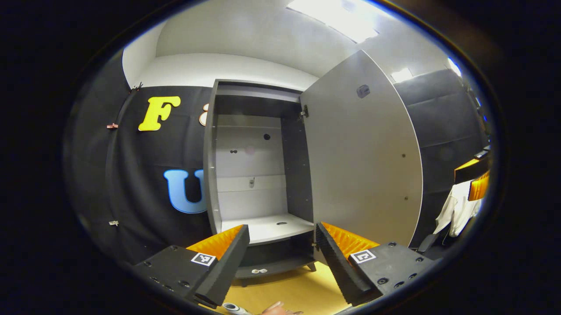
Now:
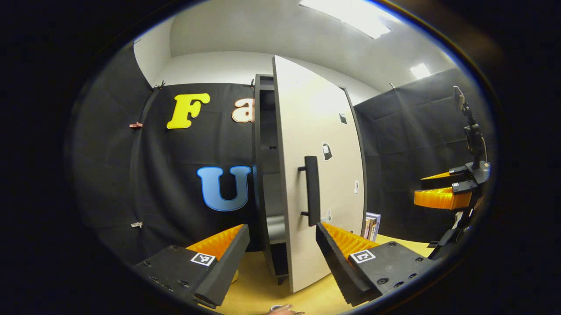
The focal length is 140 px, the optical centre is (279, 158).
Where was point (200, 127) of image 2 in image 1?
[169, 129]
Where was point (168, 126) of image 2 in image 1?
[140, 128]
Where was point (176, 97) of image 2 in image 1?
[149, 99]
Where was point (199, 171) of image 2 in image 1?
[165, 173]
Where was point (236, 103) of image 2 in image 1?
[205, 107]
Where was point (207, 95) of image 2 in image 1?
[177, 98]
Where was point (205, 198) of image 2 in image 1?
[171, 200]
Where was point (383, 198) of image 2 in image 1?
hidden
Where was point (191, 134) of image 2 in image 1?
[160, 137]
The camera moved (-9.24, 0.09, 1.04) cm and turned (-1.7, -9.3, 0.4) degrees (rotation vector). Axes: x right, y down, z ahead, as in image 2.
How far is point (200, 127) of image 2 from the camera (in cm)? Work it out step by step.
Match in image 1: (169, 129)
Lens distortion: too large to triangulate
Depth by eye ≈ 78.4 cm
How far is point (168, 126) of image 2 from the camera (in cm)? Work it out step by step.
Match in image 1: (140, 128)
Lens distortion: too large to triangulate
Depth by eye ≈ 70.2 cm
